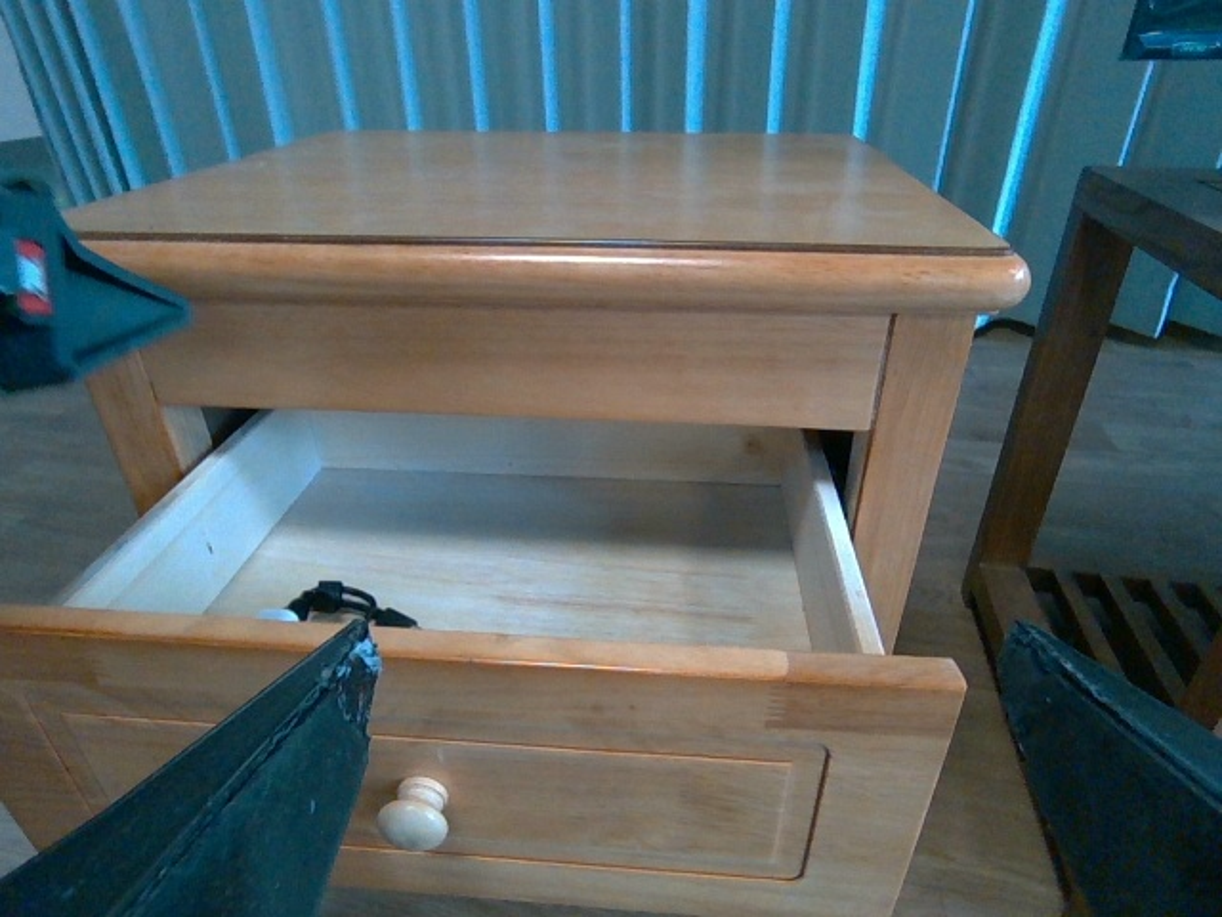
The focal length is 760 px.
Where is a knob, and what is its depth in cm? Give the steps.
Location: (413, 822)
Opposite edges: (379, 814), (442, 814)
Size in the image = 442 - 379 = 63 px
Actual size ~ 2.2 cm
Depth = focal length * actual size / size in the image = 760 * 2.2 / 63 = 26.5 cm
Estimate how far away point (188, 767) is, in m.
0.07
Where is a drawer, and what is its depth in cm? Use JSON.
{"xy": [659, 711], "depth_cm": 25.1}
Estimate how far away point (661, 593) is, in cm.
43.7
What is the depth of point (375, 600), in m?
0.42
